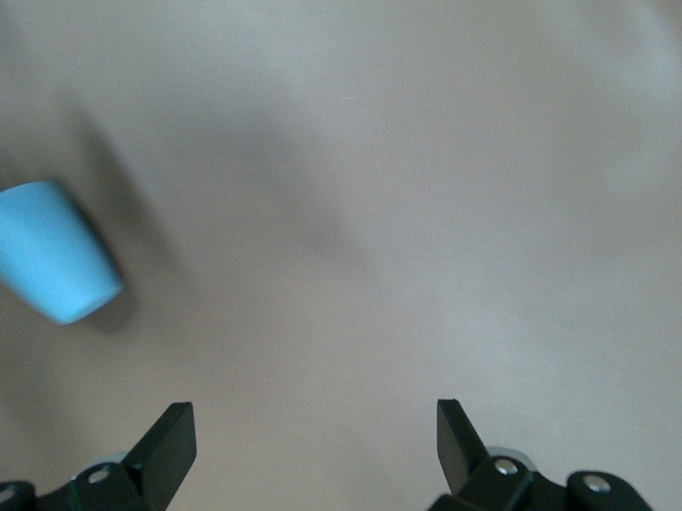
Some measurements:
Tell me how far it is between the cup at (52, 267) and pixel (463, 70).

36.8 centimetres

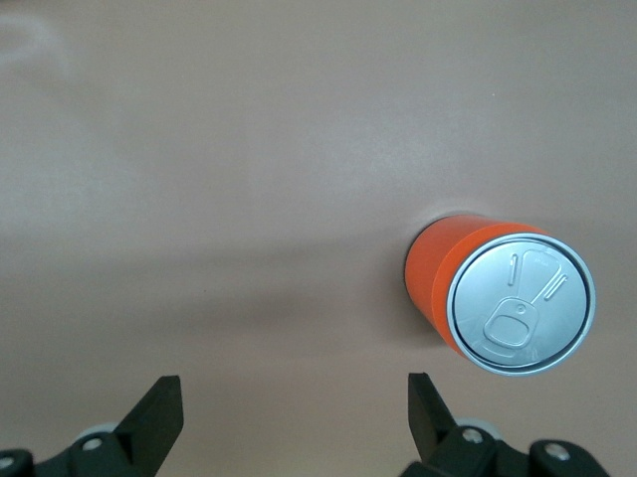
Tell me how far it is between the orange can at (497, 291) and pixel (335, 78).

39.4 centimetres

